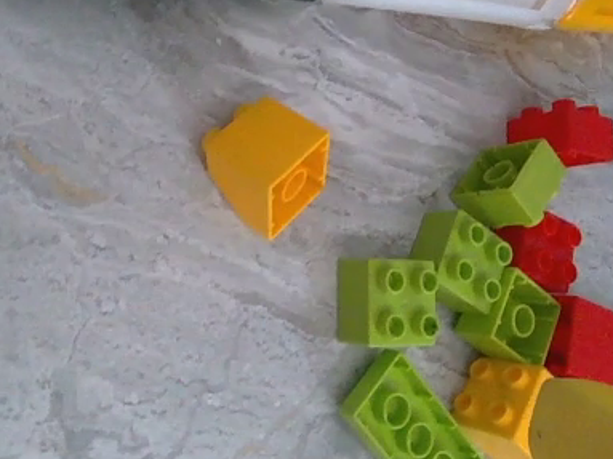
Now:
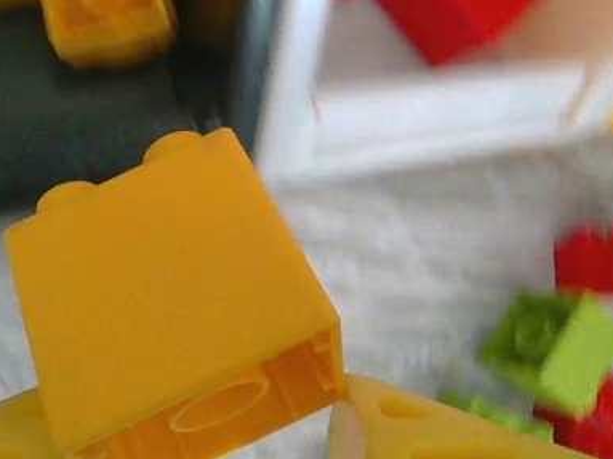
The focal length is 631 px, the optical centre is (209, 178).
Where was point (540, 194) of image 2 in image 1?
[499, 83]
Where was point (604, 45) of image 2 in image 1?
out of view
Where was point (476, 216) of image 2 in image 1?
[456, 89]
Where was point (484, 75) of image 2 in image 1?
out of view
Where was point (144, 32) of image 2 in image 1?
out of view
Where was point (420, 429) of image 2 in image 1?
on the gripper
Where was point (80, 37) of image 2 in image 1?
out of view
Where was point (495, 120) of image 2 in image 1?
out of view
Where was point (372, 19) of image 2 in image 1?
out of view
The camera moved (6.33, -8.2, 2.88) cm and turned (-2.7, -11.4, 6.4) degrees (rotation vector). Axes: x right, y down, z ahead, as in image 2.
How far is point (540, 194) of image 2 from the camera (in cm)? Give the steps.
Same point in image 1: (499, 83)
Lens distortion: small
With the camera's turn undone = (499, 83) rotated by (2.7, 11.4, -6.4) degrees = (656, -5)
Shift in y = -5 − 194 = -199 px
Pixels from centre = -5 − 178 = -183 px
Depth = (focal length × move down − pixels from centre × move ahead) ÷ shift = (631 × (-8.2) − (-183) × 2.88) ÷ (-199) = (-5174.2 − (-527.04)) ÷ (-199) = -4647.16 ÷ (-199) = 23.4 cm
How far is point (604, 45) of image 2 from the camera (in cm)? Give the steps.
Same point in image 1: out of view, so can't triangulate
Depth by eye ≈ 18.6 cm
